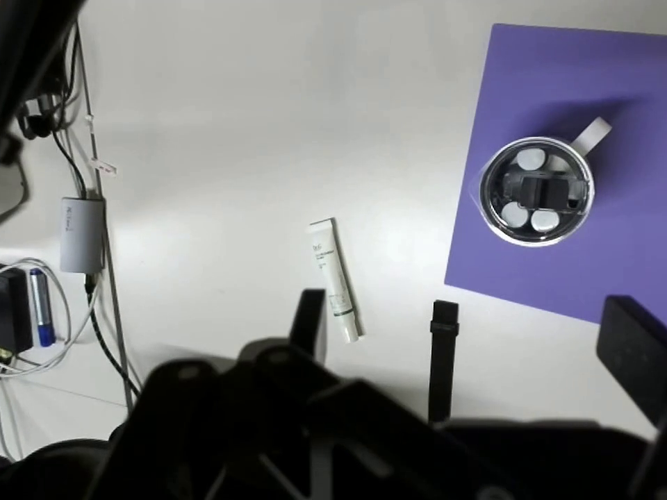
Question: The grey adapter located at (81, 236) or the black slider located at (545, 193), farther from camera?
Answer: the grey adapter

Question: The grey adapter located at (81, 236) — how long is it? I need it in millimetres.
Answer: 105 millimeters

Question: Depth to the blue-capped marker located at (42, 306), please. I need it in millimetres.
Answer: 795 millimeters

